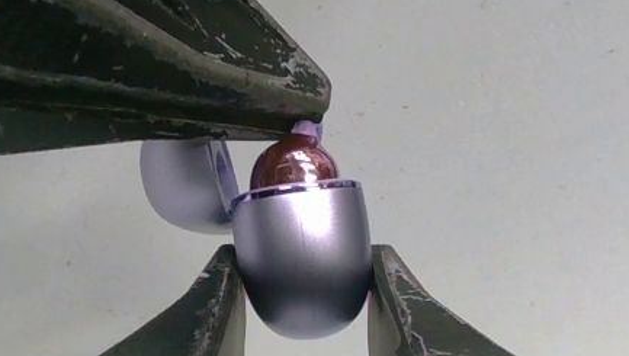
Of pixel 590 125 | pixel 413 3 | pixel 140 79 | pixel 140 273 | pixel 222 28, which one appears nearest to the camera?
pixel 140 79

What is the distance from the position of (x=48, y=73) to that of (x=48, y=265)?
0.462 m

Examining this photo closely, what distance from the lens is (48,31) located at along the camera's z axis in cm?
7.5

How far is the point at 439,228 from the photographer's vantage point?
342 mm

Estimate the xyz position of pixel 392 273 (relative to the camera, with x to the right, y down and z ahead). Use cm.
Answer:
(1.5, 1.9, 12.3)

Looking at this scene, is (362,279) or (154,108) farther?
(362,279)

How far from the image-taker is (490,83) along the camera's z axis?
0.334 m

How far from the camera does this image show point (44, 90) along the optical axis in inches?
3.30

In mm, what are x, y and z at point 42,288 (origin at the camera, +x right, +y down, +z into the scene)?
(-217, 88, 501)

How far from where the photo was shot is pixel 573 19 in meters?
0.315

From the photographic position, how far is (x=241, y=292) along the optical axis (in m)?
0.122

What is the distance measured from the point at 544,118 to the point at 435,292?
0.357 ft

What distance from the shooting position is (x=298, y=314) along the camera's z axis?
119 mm

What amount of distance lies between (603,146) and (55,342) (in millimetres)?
418

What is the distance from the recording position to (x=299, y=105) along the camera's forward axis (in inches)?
4.79

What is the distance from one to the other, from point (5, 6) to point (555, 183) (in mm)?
291

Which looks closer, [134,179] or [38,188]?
[134,179]

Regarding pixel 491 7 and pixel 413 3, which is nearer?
pixel 491 7

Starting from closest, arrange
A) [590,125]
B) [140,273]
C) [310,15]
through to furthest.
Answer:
[590,125] < [310,15] < [140,273]

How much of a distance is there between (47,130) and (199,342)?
0.125 ft

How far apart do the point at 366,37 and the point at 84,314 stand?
0.296 metres

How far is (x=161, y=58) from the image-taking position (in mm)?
90

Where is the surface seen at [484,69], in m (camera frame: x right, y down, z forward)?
(0.092, -0.059, 0.336)
